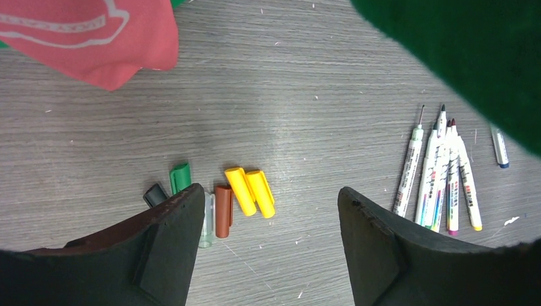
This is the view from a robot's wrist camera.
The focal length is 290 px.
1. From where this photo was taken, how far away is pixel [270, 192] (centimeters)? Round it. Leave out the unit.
24
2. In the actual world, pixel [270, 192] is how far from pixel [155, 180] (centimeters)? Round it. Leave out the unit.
9
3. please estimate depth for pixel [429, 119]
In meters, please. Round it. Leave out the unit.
0.29
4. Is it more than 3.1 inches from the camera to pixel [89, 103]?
yes
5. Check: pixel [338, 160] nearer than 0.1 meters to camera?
no
